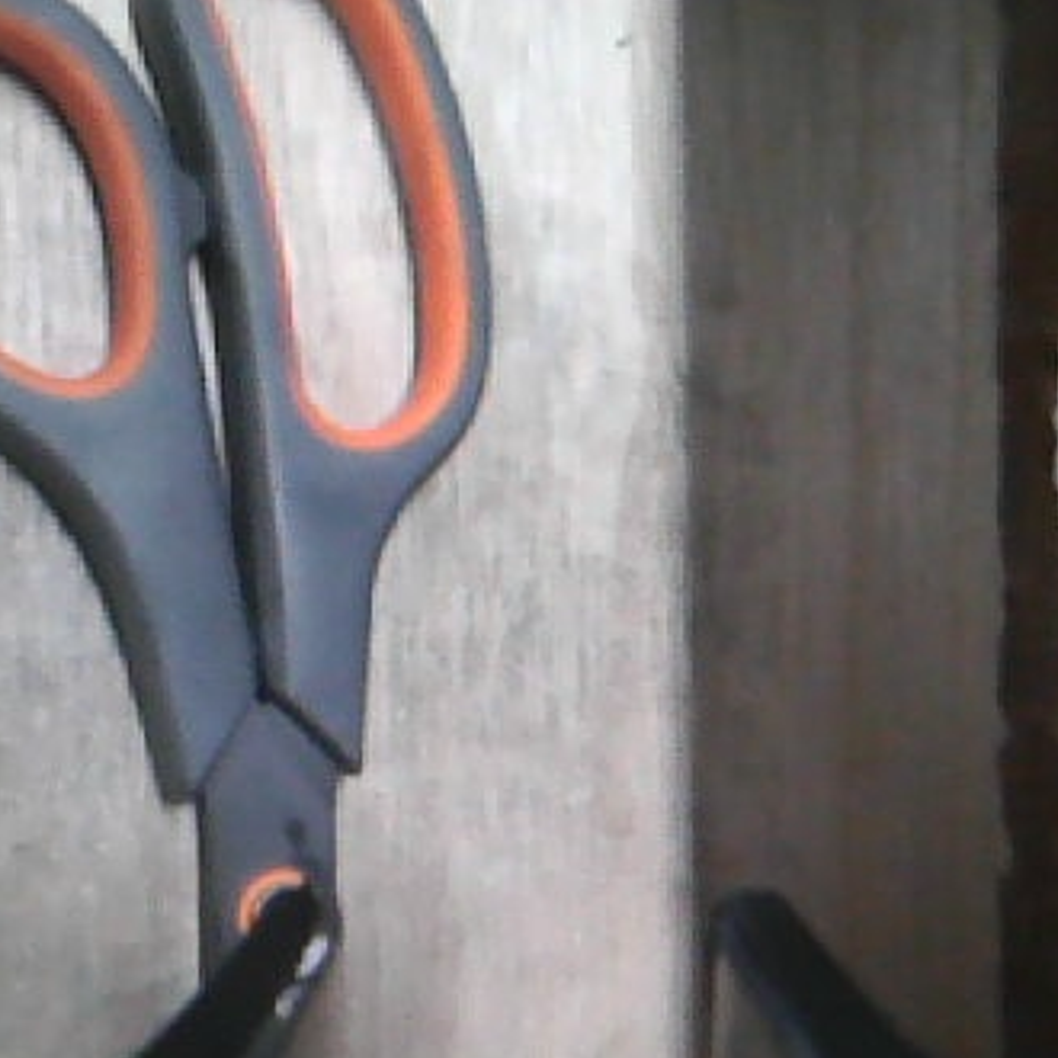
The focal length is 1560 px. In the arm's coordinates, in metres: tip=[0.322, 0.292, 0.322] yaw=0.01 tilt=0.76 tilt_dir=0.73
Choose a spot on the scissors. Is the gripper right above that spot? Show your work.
Scissors: pixel (229, 537)
Where the gripper would land: (162, 923)
Offset right in the image ≈ 0.003 m
Offset up in the image ≈ 0.044 m
Image right, in the arm's axes = (cos(yaw), sin(yaw)) = (cos(0.01), sin(0.01)) = (1.000, 0.010)
Image up, in the arm's axes = (-sin(yaw), cos(yaw)) = (-0.010, 1.000)
Move = offset right · image right + offset up · image up = 0.003 · (1.000, 0.010) + 0.044 · (-0.010, 1.000) = (0.003, 0.044) m
Goal = tip + move = (0.322, 0.292) + (0.003, 0.044) = (0.325, 0.336) m
Length of the move = √(0.003² + 0.044²) = 0.044 m
Lined up (within 0.02 m)? 0.044 ≥ 0.02, so no
